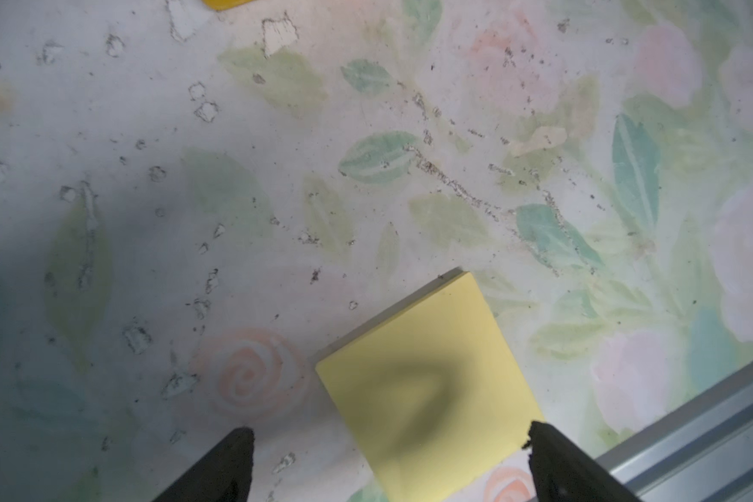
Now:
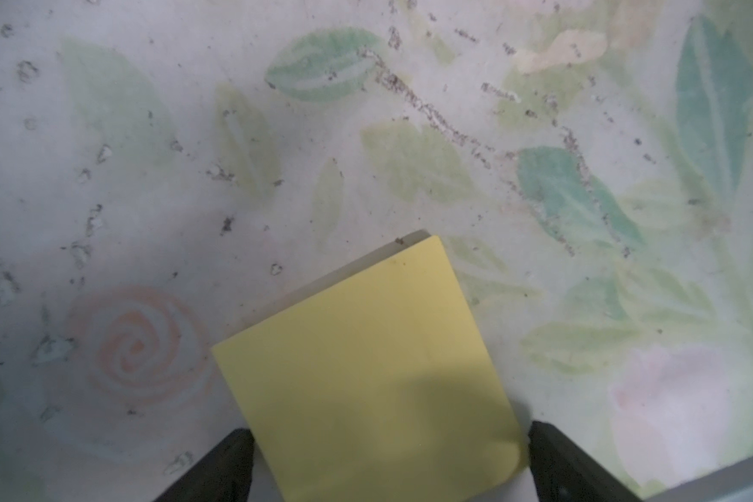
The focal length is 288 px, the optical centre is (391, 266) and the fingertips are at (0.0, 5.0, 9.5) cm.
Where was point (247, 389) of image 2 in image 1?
[344, 395]
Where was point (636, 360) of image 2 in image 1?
[606, 344]
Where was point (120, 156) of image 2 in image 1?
[231, 231]
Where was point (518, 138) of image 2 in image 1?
[515, 200]
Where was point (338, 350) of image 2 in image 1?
[407, 359]
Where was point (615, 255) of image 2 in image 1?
[585, 273]
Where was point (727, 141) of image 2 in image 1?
[647, 192]
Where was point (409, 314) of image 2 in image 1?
[454, 328]
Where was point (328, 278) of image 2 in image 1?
[392, 309]
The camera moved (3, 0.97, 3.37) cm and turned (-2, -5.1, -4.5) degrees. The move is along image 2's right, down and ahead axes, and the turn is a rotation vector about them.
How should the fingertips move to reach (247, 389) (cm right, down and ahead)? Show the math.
Same point in image 1: (344, 395)
Lens distortion: small
With the camera's turn undone = (344, 395) rotated by (2, 5.1, 4.5) degrees = (361, 379)
Shift in x = 361 - 247 = 114 px
Pixels from centre = 361 - 391 = -30 px
Depth = (focal length · move right - pixels from centre · move ahead) / shift = (288 · 3 - (-30) · 3.37) / 114 = (864 - (-101.1)) / 114 = 965.1 / 114 = 8.5 cm
Right of the camera ≈ -4.2 cm
Down from the camera ≈ 3.4 cm
Offset = (right, down, depth) - fingertips = (-4.2, 3.4, 8.5) - (0.0, 5.0, 9.5) = (-4.2, -1.6, -1.0) cm
Between the fingers? no
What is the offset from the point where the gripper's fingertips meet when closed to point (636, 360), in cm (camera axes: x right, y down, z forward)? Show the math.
Same point in image 1: (606, 344)
Lens distortion: small
With the camera's turn undone = (606, 344) rotated by (2, 5.1, 4.5) degrees = (639, 357)
Shift in x = 639 - 636 = 3 px, too small to triangulate
Depth by eye ≈ 9.6 cm
Right of the camera ≈ 8.2 cm
Down from the camera ≈ 2.9 cm
Offset = (right, down, depth) - fingertips = (8.2, 2.9, 9.6) - (0.0, 5.0, 9.5) = (8.2, -2.1, 0.1) cm
Between the fingers? no
